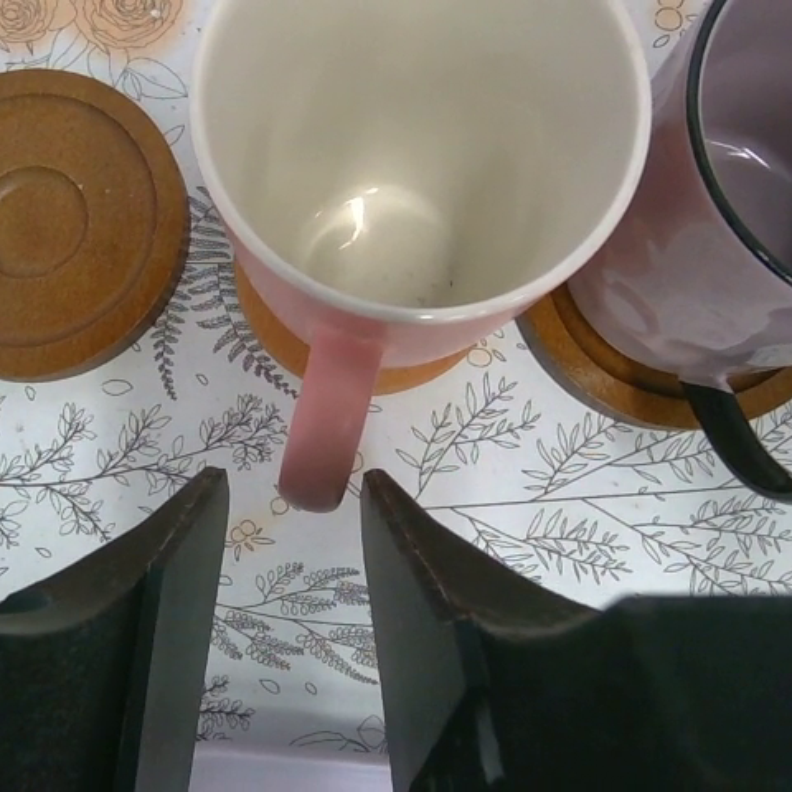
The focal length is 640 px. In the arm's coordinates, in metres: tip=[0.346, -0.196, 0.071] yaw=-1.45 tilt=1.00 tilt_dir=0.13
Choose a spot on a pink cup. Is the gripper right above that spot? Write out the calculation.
Pink cup: at (419, 164)
Where the gripper would land: (291, 484)
Error right in the picture ~ 0.036 m
Error up in the picture ~ 0.091 m
Picture right, in the arm's axes = (cos(yaw), sin(yaw)) = (cos(-1.45), sin(-1.45)) = (0.121, -0.993)
Picture up, in the arm's axes = (-sin(yaw), cos(yaw)) = (0.993, 0.121)
Move = error right * picture right + error up * picture up = 0.036 * (0.121, -0.993) + 0.091 * (0.993, 0.121) = (0.095, -0.025) m
Goal = tip + move = (0.346, -0.196) + (0.095, -0.025) = (0.441, -0.221) m
Length of the move = sqrt(0.095**2 + (-0.025)**2) = 0.098 m
Lined up (within 0.02 m)? 0.098 >= 0.02, so no
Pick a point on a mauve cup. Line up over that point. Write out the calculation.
Mauve cup: at (708, 287)
Where the gripper would land: (291, 484)
Error right in the picture ~ 0.092 m
Error up in the picture ~ 0.042 m
Picture right, in the arm's axes = (cos(yaw), sin(yaw)) = (cos(-1.45), sin(-1.45)) = (0.121, -0.993)
Picture up, in the arm's axes = (-sin(yaw), cos(yaw)) = (0.993, 0.121)
Move = error right * picture right + error up * picture up = 0.092 * (0.121, -0.993) + 0.042 * (0.993, 0.121) = (0.053, -0.086) m
Goal = tip + move = (0.346, -0.196) + (0.053, -0.086) = (0.399, -0.282) m
Length of the move = sqrt(0.053**2 + (-0.086)**2) = 0.101 m
Lined up already (within 0.02 m)? 0.101 >= 0.02, so no
